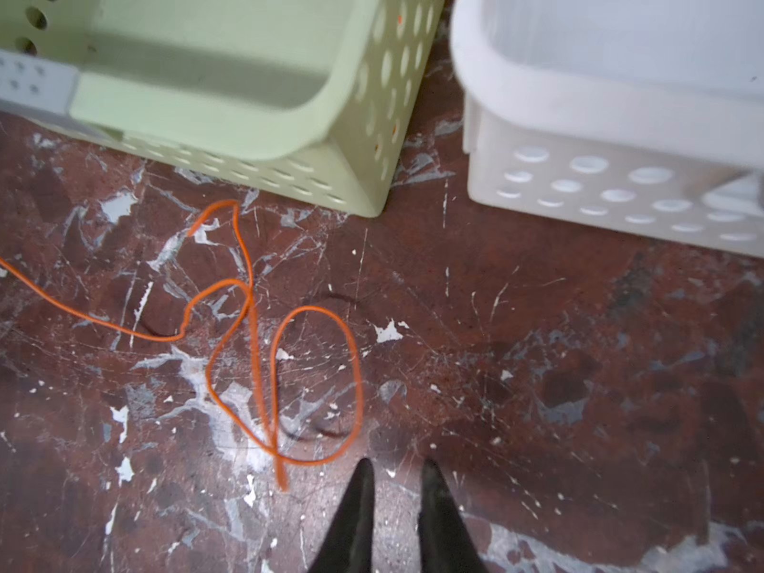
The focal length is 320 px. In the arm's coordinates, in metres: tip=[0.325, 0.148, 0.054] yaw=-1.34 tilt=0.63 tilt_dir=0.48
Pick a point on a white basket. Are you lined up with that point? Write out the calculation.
White basket: at (657, 118)
Going straight down, the gripper lands at: (407, 430)
Offset right in the image ≈ 0.054 m
Offset up in the image ≈ 0.071 m
Image right, in the arm's axes = (cos(yaw), sin(yaw)) = (cos(-1.34), sin(-1.34)) = (0.229, -0.973)
Image up, in the arm's axes = (-sin(yaw), cos(yaw)) = (0.973, 0.229)
Move = offset right * image right + offset up * image up = 0.054 * (0.229, -0.973) + 0.071 * (0.973, 0.229) = (0.081, -0.036) m
Goal = tip + move = (0.325, 0.148) + (0.081, -0.036) = (0.406, 0.112) m
Distance to move = sqrt(0.081^2 + (-0.036)^2) = 0.089 m
Lined up (within 0.02 m)? 0.089 >= 0.02, so no
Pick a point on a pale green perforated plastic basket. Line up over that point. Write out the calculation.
Pale green perforated plastic basket: at (218, 118)
Going straight down, the gripper lands at: (407, 430)
Offset right in the image ≈ -0.028 m
Offset up in the image ≈ 0.078 m
Image right, in the arm's axes = (cos(yaw), sin(yaw)) = (cos(-1.34), sin(-1.34)) = (0.229, -0.973)
Image up, in the arm's axes = (-sin(yaw), cos(yaw)) = (0.973, 0.229)
Move = offset right * image right + offset up * image up = -0.028 * (0.229, -0.973) + 0.078 * (0.973, 0.229) = (0.069, 0.045) m
Goal = tip + move = (0.325, 0.148) + (0.069, 0.045) = (0.394, 0.193) m
Distance to move = sqrt(0.069^2 + 0.045^2) = 0.082 m
Already lined up (within 0.02 m)? 0.082 >= 0.02, so no
